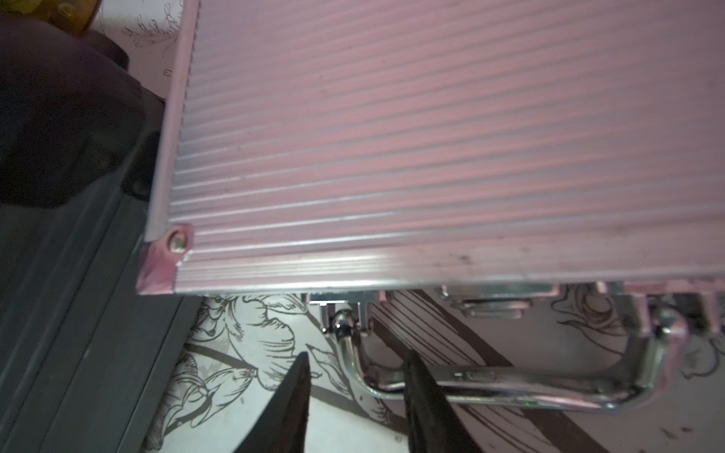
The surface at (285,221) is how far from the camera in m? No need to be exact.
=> Somewhere near 0.07 meters.
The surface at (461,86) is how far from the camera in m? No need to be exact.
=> Somewhere near 0.07 meters.
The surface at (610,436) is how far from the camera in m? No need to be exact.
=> Somewhere near 0.09 meters.
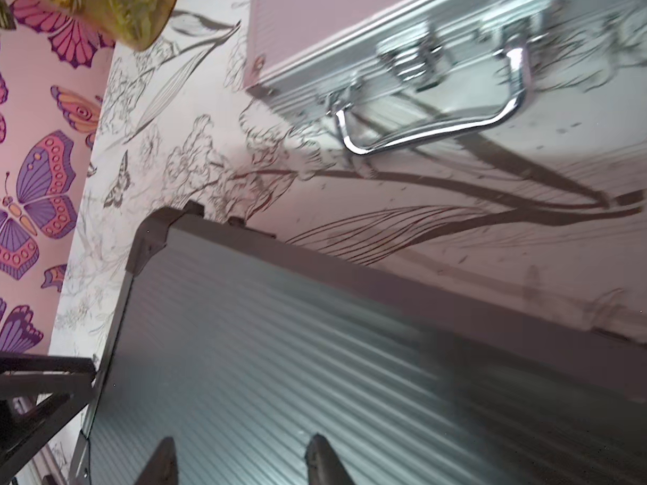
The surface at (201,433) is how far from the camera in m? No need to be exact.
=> Somewhere near 0.17 meters.
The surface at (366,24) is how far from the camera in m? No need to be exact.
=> Somewhere near 0.20 meters.
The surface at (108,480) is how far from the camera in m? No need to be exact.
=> Somewhere near 0.21 meters.
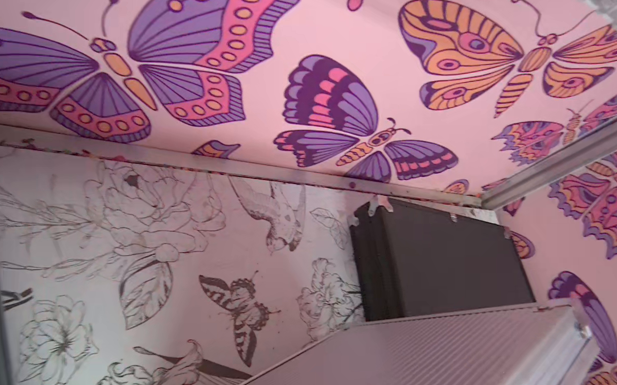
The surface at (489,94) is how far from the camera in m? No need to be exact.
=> Somewhere near 0.47 meters.
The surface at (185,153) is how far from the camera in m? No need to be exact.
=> Somewhere near 0.41 meters.
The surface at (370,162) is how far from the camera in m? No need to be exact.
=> Somewhere near 0.54 meters.
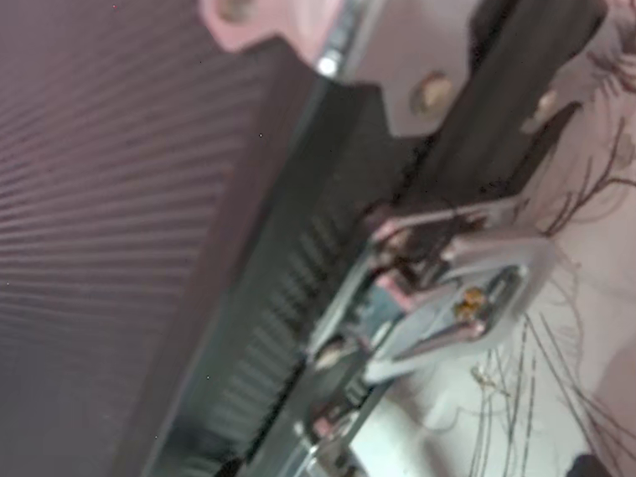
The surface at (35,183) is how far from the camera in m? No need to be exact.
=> Somewhere near 0.12 meters.
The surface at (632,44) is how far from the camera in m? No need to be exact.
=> Somewhere near 0.08 meters.
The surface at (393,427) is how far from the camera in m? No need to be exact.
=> Somewhere near 0.14 meters.
